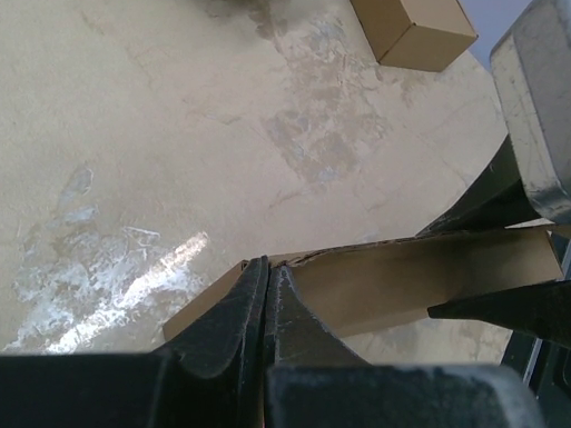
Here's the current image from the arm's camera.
Q1. From the camera, how far is the spot at (324, 92)?
A1. 42.4 cm

Q2. Of the spot at (238, 158) and the spot at (304, 350), which one is farther from the camera?
A2. The spot at (238, 158)

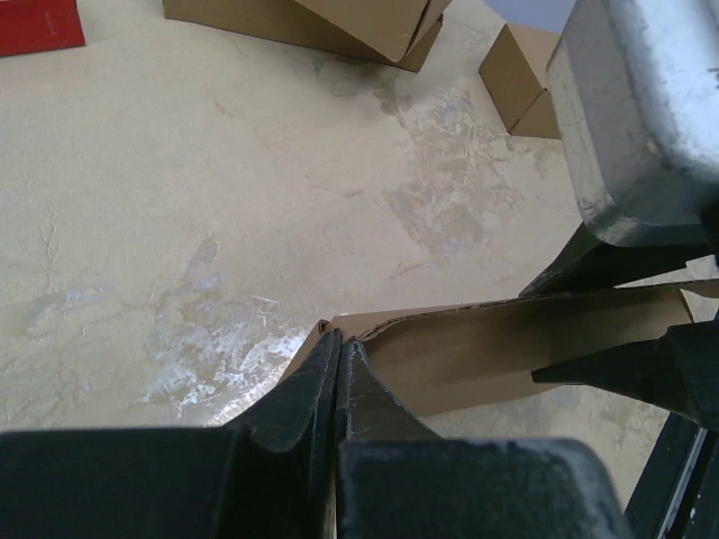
Q3. From the camera, how far is the spot at (637, 253)?
A3. 15.3 cm

Q4. Of the spot at (48, 211) and the spot at (155, 83), which one is farther from the camera?
A4. The spot at (155, 83)

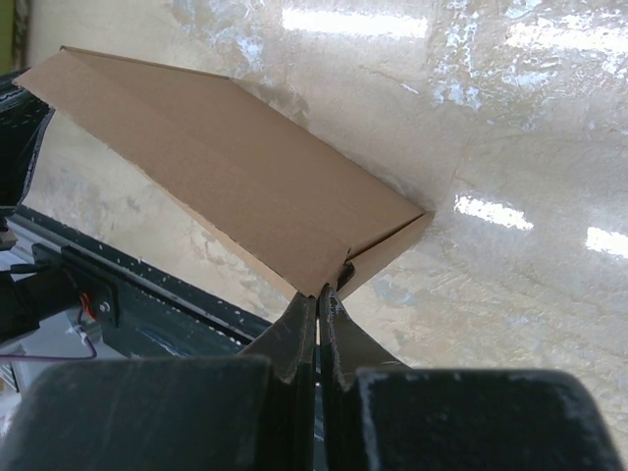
Q5. From the camera, how far is the spot at (36, 218)?
A5. 57.5 cm

Q6. Of the spot at (290, 325) and the spot at (406, 208), which one is farther from the camera?
A6. The spot at (406, 208)

